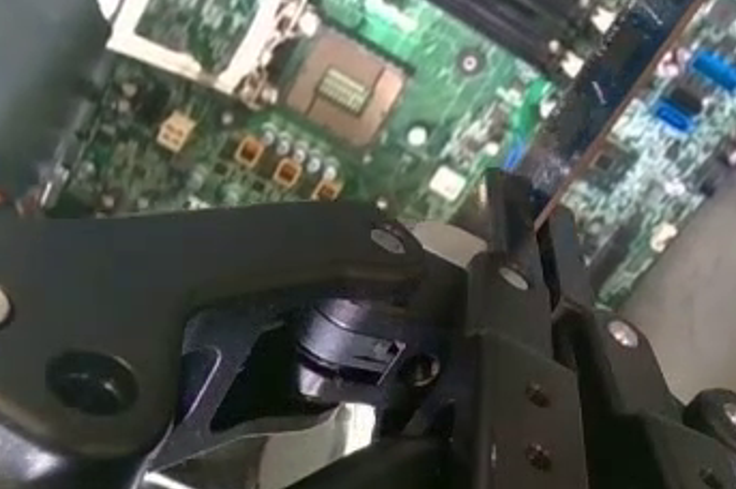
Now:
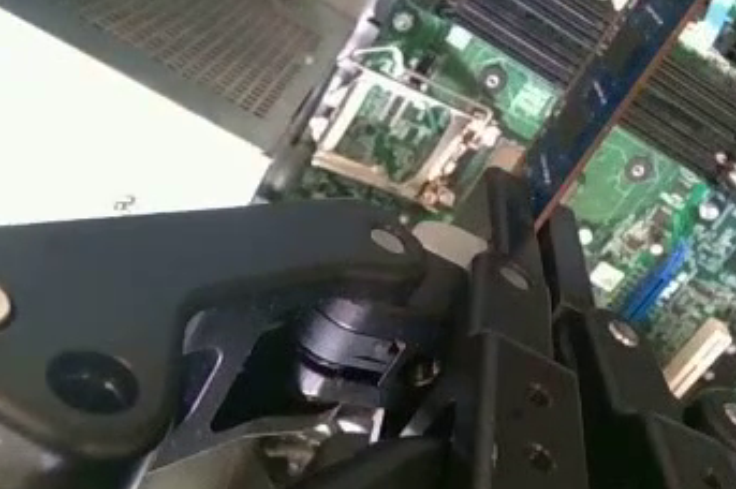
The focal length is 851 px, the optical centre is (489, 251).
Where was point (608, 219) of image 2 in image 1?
[444, 119]
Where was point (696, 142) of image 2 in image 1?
[527, 29]
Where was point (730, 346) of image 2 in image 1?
hidden
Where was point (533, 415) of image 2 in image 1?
on the gripper
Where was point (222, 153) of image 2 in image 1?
out of view
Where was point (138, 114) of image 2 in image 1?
out of view
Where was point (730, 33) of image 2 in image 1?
out of view
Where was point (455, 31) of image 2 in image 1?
out of view
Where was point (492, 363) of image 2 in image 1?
on the gripper
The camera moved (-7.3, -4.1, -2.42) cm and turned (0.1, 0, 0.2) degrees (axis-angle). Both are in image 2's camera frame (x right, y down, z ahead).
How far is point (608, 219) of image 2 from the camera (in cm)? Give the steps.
Match in image 1: (444, 119)
Lens distortion: small
Corrected for the turn = (444, 119) rotated by (-0.1, 0, -0.2) degrees = (444, 121)
Disparity in x = 444 − 608 = -164 px
Pixels from centre = 444 − 489 = -45 px
Depth = (focal length × move right − pixels from centre × move ahead) ÷ disparity = (851 × (-7.3) − (-45) × (-2.42)) ÷ (-164) = (-6212.3 − 108.9) ÷ (-164) = -6321.2 ÷ (-164) = 38.5 cm
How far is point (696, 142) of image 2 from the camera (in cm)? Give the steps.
Match in image 1: (527, 29)
Lens distortion: small
Corrected for the turn = (527, 29) rotated by (-0.1, 0, -0.2) degrees = (526, 30)
Disparity in x = 526 − 696 = -170 px
Pixels from centre = 526 − 489 = 37 px
Depth = (focal length × move right − pixels from centre × move ahead) ÷ disparity = (851 × (-7.3) − 37 × (-2.42)) ÷ (-170) = (-6212.3 − (-89.54)) ÷ (-170) = -6122.76 ÷ (-170) = 36.0 cm
